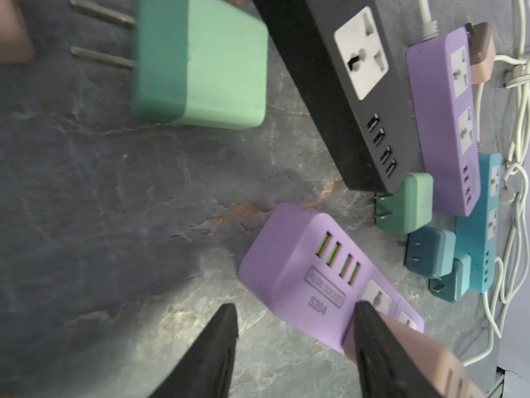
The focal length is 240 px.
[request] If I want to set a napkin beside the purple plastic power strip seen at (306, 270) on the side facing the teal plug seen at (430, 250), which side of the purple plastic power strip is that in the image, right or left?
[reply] Right
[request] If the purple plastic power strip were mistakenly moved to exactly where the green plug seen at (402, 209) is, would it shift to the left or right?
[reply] Right
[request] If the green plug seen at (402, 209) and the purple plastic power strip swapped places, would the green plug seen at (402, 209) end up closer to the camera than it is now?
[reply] Yes
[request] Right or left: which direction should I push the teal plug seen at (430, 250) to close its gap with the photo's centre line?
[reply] Left
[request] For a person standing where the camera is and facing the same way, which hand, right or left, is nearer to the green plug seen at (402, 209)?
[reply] Right
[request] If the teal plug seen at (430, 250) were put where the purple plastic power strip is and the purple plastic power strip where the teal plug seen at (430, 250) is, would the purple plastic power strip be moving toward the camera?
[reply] No
